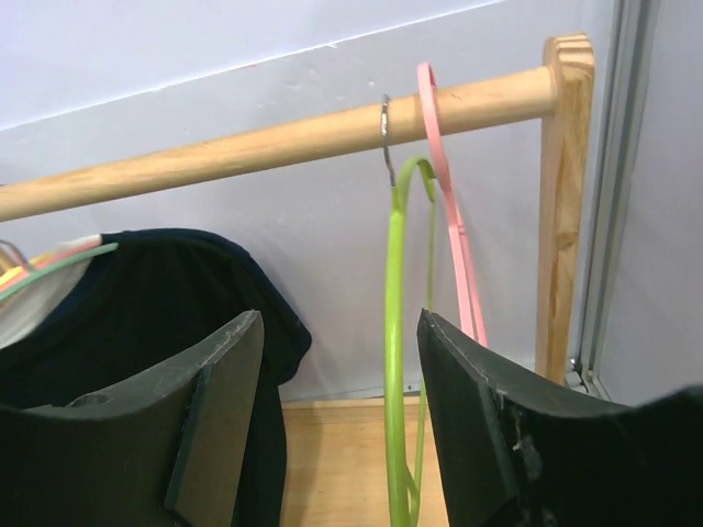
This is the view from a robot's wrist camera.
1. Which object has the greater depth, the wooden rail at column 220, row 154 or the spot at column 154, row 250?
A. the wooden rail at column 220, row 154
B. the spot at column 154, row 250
B
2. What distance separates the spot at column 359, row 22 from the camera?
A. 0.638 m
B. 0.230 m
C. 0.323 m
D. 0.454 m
D
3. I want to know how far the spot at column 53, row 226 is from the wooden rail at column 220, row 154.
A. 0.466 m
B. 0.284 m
A
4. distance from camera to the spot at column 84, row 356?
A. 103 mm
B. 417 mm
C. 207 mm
B
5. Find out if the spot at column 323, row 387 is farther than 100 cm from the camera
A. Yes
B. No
B
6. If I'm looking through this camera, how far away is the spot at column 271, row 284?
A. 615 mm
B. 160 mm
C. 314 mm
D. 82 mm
A
